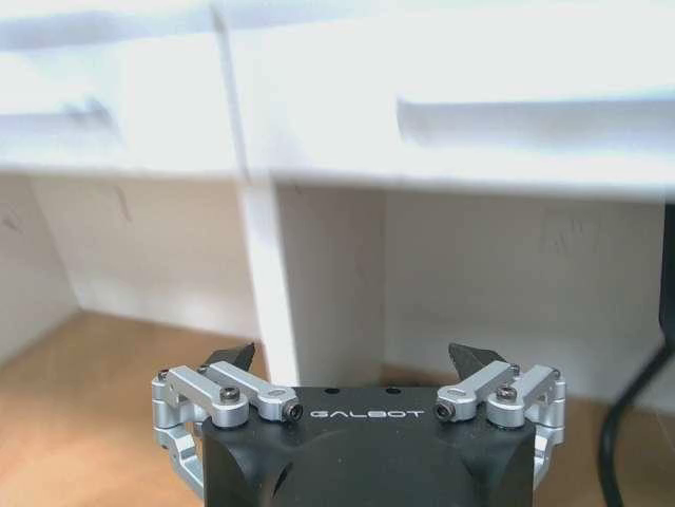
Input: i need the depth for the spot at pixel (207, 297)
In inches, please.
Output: 43.7 in
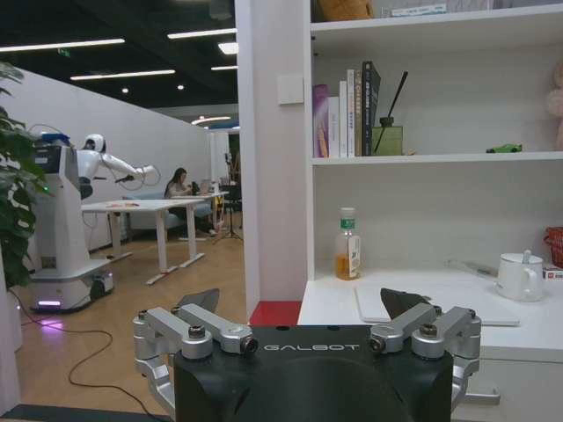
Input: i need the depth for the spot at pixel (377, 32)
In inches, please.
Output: 35.4 in
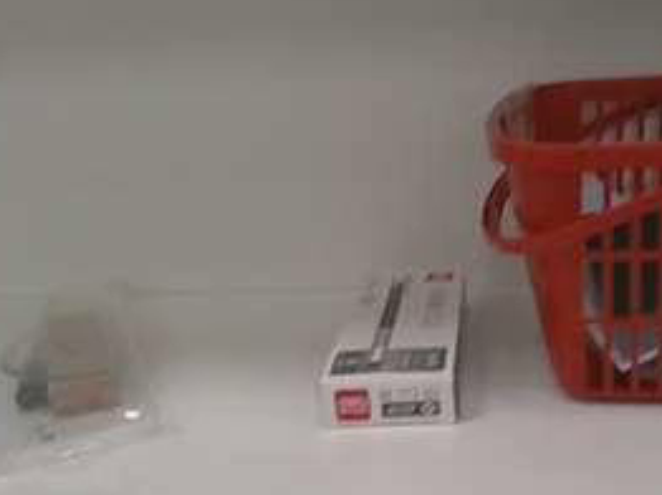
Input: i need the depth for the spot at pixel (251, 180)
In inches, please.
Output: 23.4 in
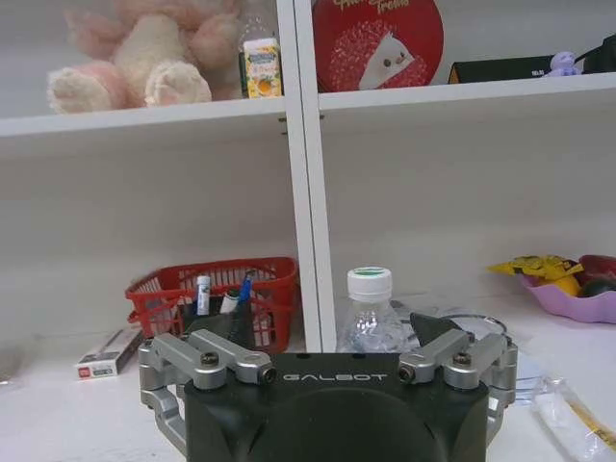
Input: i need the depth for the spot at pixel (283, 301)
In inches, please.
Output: 21.1 in
